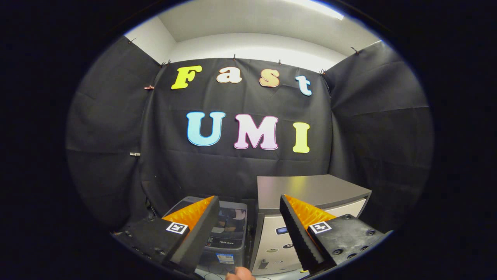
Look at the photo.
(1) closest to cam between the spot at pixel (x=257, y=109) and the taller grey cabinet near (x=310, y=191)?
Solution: Comparing how far the spot at pixel (x=257, y=109) and the taller grey cabinet near (x=310, y=191) are from the camera, the nearer is the taller grey cabinet near (x=310, y=191).
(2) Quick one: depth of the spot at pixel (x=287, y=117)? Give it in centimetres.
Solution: The distance from the camera to the spot at pixel (x=287, y=117) is 105.2 centimetres.
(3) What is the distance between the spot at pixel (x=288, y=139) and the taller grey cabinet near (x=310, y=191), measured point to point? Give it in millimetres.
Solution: The Euclidean distance from the spot at pixel (x=288, y=139) to the taller grey cabinet near (x=310, y=191) measures 736 millimetres.
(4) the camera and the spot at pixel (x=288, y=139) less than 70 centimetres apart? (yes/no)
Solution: no
